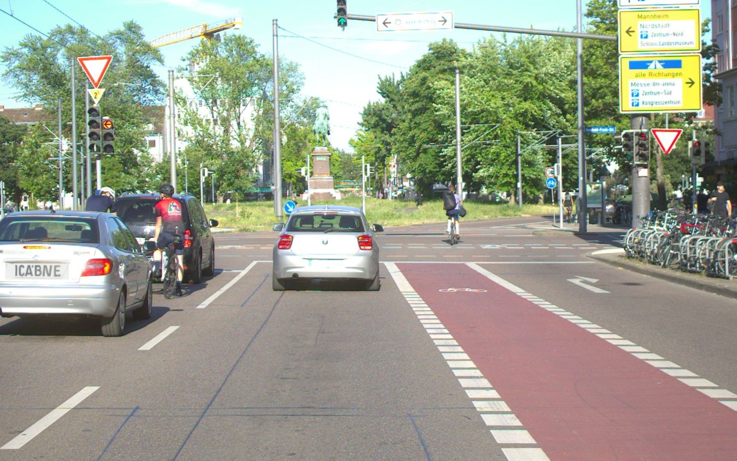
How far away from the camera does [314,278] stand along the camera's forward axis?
2358 centimetres

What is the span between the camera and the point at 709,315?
20.5m

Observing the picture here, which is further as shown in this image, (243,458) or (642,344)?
(642,344)

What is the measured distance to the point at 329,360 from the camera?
14.2m

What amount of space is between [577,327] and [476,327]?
121cm

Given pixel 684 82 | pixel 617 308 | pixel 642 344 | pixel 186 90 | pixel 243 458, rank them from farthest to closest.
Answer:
pixel 186 90 > pixel 684 82 > pixel 617 308 > pixel 642 344 > pixel 243 458

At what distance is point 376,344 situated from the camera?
51.8 feet

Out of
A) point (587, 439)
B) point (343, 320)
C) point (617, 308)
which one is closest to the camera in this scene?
point (587, 439)

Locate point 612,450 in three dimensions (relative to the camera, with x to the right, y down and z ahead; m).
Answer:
(1.52, 1.36, 9.27)

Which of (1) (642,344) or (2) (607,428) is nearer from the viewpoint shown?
(2) (607,428)

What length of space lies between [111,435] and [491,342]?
6986 mm

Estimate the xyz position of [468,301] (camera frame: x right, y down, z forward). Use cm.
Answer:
(151, 107, 2244)

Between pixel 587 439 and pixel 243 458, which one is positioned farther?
pixel 587 439

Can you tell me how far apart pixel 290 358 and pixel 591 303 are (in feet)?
29.2

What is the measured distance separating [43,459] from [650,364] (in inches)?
273

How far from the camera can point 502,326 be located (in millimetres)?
18070

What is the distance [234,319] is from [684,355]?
21.4 feet

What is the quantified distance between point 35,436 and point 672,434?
4211 millimetres

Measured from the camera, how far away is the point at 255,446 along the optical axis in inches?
366

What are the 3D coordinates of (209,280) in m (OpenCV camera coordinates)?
(-2.83, 0.89, 26.52)

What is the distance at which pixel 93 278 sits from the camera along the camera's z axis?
1632 cm

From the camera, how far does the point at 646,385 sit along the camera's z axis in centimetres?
1245

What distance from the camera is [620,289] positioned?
25.7 m
